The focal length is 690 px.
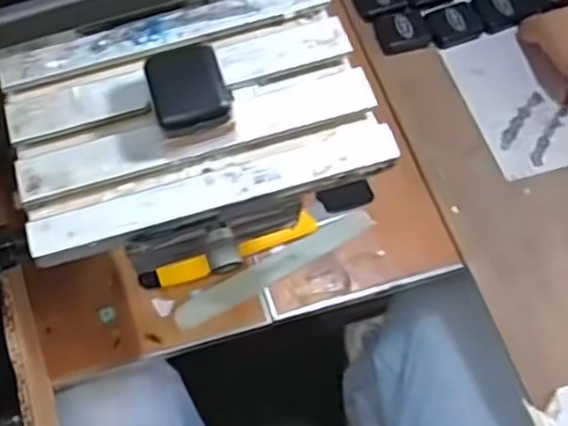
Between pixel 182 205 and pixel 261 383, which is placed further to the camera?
pixel 261 383

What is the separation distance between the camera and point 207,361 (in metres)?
1.166

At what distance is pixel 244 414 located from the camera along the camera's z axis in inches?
45.52

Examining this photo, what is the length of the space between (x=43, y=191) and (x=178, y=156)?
7.1cm

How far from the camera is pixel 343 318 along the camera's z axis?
1.166m

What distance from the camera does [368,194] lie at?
59.3 cm

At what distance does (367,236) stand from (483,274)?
90 millimetres

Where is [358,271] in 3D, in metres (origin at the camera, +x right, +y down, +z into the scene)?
(0.057, 0.045, 0.576)

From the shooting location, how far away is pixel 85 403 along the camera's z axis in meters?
0.530

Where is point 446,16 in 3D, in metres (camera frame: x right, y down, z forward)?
(0.145, -0.179, 0.637)

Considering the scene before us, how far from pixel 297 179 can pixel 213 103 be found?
0.193 feet

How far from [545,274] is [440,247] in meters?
0.076

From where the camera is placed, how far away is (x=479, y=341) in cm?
64.2

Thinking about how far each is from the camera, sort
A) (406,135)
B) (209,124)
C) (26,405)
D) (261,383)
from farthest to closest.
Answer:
(261,383) → (406,135) → (26,405) → (209,124)

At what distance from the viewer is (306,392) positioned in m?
1.146

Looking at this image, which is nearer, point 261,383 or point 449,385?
point 449,385

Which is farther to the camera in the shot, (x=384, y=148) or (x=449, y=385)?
(x=449, y=385)

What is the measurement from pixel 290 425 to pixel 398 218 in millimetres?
648

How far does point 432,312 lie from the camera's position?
0.683 m

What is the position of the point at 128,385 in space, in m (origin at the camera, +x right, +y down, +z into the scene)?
(-0.130, 0.141, 0.572)

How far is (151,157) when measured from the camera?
1.136 ft

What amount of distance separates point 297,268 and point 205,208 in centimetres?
23.4

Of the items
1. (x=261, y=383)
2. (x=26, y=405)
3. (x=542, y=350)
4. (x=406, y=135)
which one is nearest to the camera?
(x=26, y=405)
